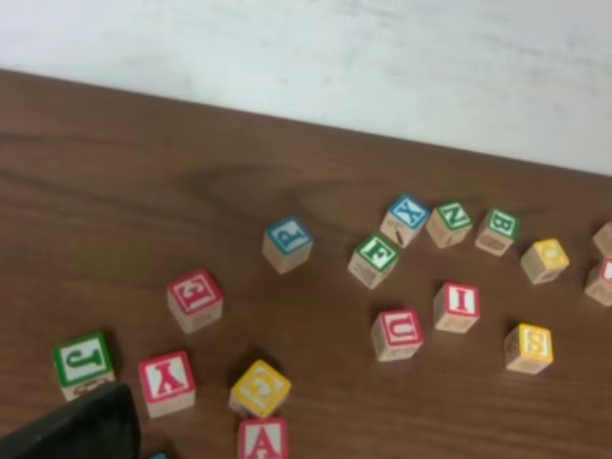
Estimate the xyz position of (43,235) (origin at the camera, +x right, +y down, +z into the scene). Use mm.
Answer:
(-200, 4, 471)

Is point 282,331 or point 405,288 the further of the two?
point 405,288

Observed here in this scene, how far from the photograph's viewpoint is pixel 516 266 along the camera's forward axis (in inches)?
20.65

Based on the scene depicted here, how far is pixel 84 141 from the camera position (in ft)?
1.733

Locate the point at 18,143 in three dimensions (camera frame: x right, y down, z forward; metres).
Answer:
(-0.240, -0.074, 0.516)

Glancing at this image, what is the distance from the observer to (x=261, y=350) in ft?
1.451

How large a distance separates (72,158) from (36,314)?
14.6cm

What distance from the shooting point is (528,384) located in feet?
1.498

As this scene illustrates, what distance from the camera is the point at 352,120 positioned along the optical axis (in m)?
0.584

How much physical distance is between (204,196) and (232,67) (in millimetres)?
127

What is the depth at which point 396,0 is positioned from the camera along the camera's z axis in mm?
468

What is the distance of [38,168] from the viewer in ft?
1.655

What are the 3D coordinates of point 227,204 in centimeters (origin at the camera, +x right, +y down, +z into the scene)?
(-6.7, -2.2, 51.3)

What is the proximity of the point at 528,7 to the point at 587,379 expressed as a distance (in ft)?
1.101

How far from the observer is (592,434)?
43.9 cm

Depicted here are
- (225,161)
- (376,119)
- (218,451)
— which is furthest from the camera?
(376,119)

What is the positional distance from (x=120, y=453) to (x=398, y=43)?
1.543ft

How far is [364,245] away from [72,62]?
320mm

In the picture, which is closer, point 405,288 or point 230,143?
point 405,288

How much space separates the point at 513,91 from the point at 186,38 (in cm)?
31.7

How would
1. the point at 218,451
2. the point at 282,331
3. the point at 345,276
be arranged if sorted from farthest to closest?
the point at 345,276
the point at 282,331
the point at 218,451

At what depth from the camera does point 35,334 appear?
42.6 cm
